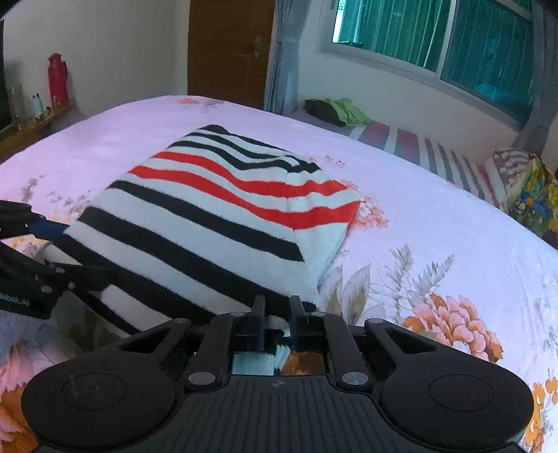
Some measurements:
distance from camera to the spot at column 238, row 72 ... 5.3 ft
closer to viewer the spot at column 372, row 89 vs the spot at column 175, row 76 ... the spot at column 372, row 89
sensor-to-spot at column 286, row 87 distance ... 4.9 ft
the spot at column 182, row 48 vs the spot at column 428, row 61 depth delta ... 1.6 ft
